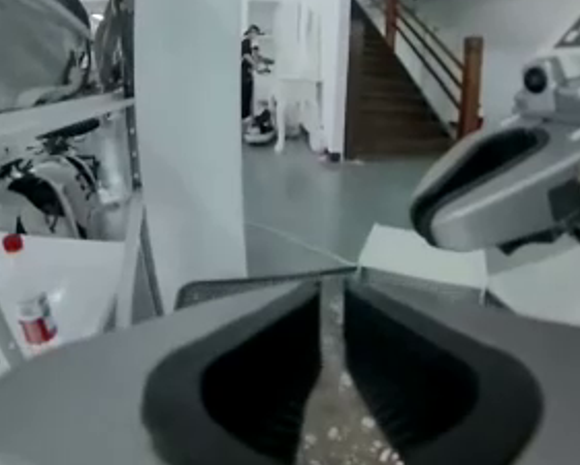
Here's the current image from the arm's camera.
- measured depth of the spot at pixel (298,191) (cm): 226
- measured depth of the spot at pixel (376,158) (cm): 291
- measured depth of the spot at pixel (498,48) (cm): 282
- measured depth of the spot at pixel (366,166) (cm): 272
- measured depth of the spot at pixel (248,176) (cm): 249
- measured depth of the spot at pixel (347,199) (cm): 213
